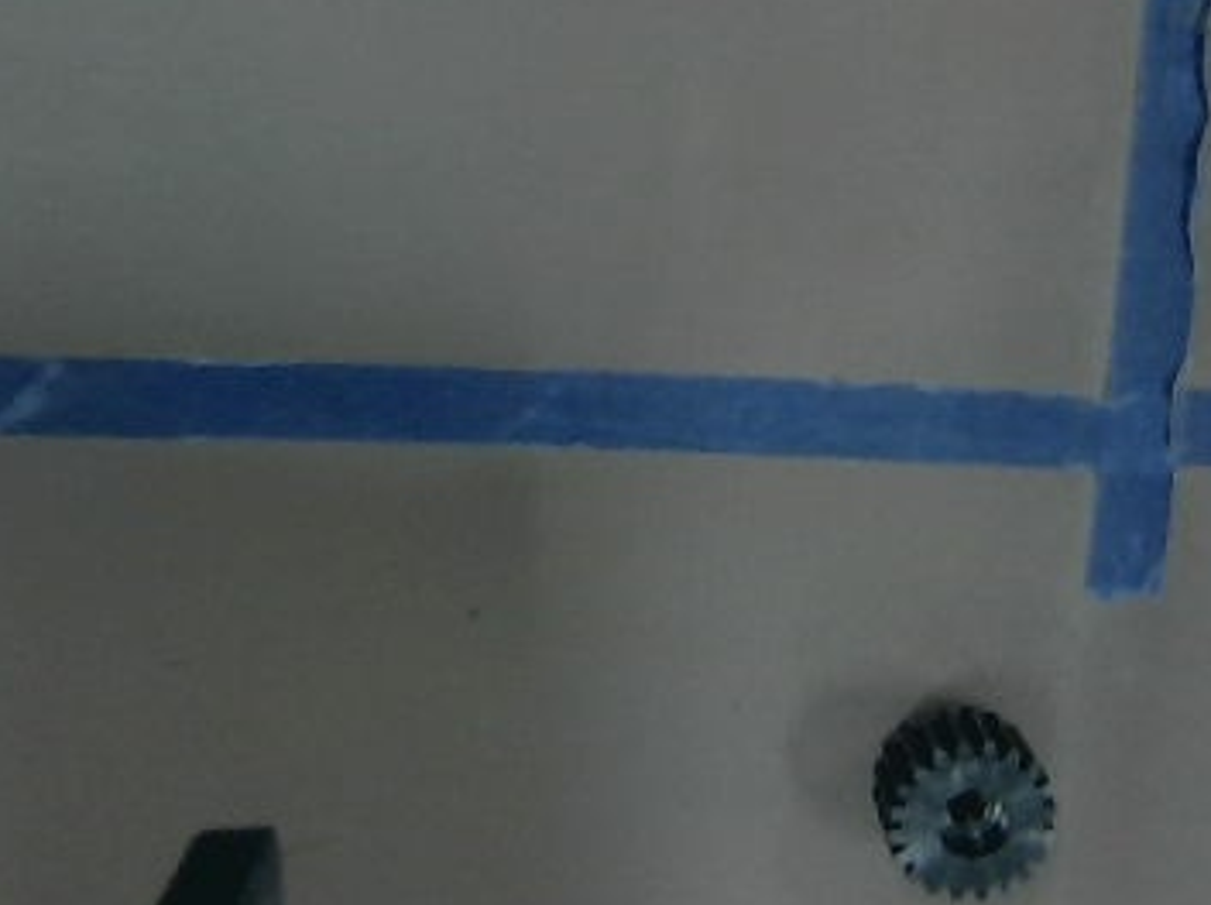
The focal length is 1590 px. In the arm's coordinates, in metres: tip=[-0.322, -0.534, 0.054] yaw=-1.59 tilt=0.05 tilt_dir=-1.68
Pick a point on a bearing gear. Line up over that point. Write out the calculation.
Bearing gear: pixel (965, 793)
Spot straight below the gripper: (709, 691)
Error right in the image ≈ 0.031 m
Error up in the image ≈ -0.012 m
Image right, in the arm's axes = (cos(yaw), sin(yaw)) = (cos(-1.59), sin(-1.59)) = (-0.019, -1.000)
Image up, in the arm's axes = (-sin(yaw), cos(yaw)) = (1.000, -0.019)
Move = error right × image right + error up × image up = 0.031 × (-0.019, -1.000) + (-0.012) × (1.000, -0.019) = (-0.013, -0.031) m
New position = tip + move = (-0.322, -0.534) + (-0.013, -0.031) = (-0.335, -0.565) m
Distance to move = √((-0.013)² + (-0.031)²) = 0.034 m
Lined up before moving (within 0.02 m)? 0.034 ≥ 0.02, so no
